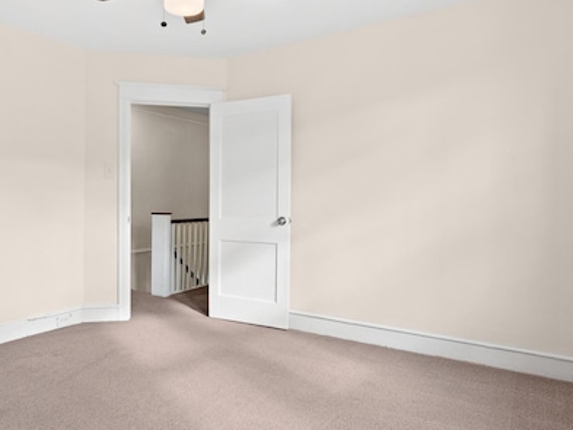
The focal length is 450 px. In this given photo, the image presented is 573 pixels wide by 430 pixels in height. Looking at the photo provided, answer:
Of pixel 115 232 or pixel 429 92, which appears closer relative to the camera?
pixel 429 92

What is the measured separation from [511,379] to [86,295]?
11.2 ft

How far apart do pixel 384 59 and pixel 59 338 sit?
3.41 metres

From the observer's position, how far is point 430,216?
3420mm

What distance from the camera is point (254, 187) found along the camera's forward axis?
412 centimetres

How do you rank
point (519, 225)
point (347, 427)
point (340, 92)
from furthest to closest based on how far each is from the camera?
1. point (340, 92)
2. point (519, 225)
3. point (347, 427)

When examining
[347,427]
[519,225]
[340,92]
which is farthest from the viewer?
[340,92]

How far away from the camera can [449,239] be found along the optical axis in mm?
3362

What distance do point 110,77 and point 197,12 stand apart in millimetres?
2008

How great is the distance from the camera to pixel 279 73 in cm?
409

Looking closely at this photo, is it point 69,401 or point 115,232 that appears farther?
point 115,232

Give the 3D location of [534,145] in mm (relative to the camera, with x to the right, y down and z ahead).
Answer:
(1565, -449, 3085)

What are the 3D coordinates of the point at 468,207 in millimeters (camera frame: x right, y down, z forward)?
(1239, -52, 3291)

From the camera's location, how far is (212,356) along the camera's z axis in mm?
3250

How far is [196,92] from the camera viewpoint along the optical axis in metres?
4.28

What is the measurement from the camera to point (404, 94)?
3.51 metres

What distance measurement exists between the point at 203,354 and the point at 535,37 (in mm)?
3080

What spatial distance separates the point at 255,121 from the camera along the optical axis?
4.10 metres

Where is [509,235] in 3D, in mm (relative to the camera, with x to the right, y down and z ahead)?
(1448, 133, 3169)

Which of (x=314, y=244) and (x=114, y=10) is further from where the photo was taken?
(x=314, y=244)

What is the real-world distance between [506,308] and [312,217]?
154 centimetres

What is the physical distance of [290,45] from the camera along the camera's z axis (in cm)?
403

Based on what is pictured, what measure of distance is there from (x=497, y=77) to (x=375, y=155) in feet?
3.13
